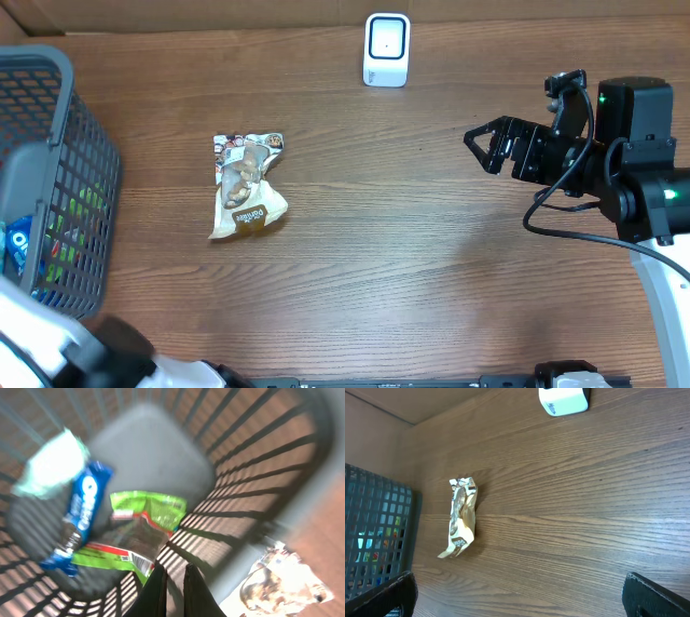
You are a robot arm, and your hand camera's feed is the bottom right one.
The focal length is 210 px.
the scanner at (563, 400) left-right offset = Right by 83 millimeters.
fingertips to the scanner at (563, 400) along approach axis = 380 millimeters.
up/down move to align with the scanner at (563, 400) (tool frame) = Up by 86 millimeters.
